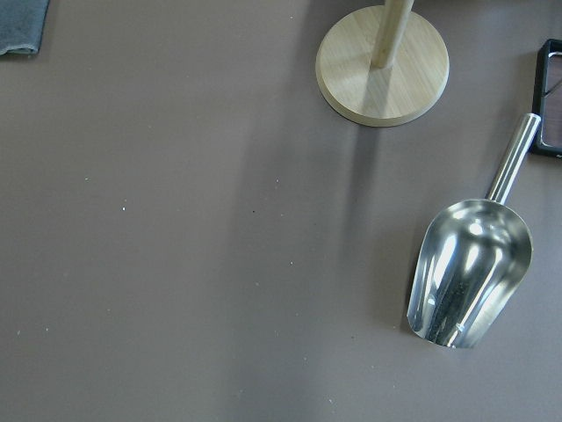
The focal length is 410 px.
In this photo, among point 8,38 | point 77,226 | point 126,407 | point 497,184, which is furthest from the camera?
point 8,38

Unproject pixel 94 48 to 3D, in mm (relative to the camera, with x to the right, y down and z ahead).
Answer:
(-238, -204, 514)

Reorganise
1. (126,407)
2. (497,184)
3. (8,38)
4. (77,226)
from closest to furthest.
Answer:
(497,184)
(126,407)
(77,226)
(8,38)

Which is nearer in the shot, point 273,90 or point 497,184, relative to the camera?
point 497,184

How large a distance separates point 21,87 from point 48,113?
57 millimetres

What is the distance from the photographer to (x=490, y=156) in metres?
0.441

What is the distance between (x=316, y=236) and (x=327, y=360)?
0.126m

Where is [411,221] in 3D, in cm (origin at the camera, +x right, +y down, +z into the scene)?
(13.7, 1.3, 43.2)

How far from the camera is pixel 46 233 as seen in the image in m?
0.464

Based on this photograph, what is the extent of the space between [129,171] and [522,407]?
47.6 centimetres

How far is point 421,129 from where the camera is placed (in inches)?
17.89

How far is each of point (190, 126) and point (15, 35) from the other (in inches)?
10.39

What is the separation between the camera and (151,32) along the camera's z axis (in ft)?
1.679

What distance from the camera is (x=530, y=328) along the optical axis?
15.72 inches

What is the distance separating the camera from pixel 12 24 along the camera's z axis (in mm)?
519

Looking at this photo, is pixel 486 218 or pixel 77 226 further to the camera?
pixel 77 226

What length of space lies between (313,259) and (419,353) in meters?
0.140

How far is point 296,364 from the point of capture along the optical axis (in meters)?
0.410

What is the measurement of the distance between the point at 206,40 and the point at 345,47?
0.562 ft

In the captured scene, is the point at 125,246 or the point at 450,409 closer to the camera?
the point at 450,409

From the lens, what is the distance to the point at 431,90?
0.453 meters

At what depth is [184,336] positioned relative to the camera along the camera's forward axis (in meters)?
0.425

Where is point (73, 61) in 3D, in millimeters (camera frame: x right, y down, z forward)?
(-264, -187, 512)
